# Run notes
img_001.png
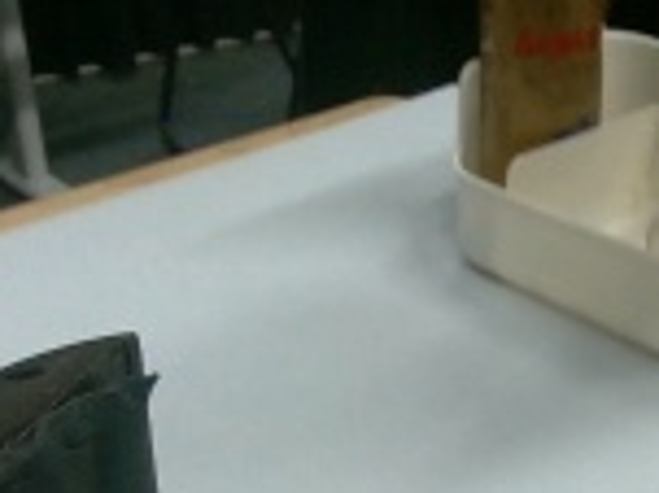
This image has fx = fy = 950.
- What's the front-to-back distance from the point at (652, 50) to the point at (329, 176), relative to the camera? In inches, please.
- 2.9 in.
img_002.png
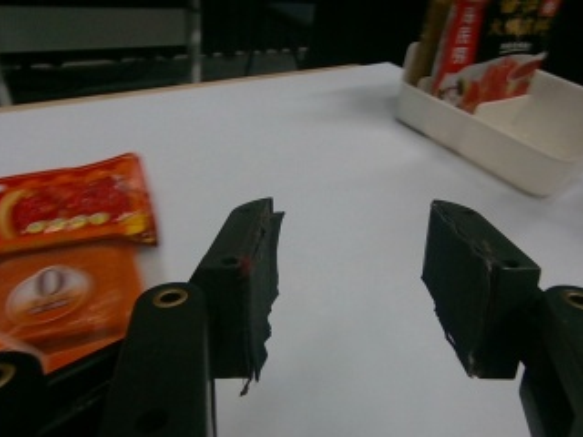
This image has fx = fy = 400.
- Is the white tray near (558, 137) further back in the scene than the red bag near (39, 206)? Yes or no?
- Yes.
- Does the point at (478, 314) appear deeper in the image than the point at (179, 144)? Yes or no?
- No.
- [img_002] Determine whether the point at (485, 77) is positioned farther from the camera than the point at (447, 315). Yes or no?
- Yes.
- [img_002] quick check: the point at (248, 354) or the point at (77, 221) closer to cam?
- The point at (248, 354).
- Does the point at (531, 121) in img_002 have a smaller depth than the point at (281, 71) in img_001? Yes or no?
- Yes.
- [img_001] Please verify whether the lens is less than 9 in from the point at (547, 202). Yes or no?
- No.
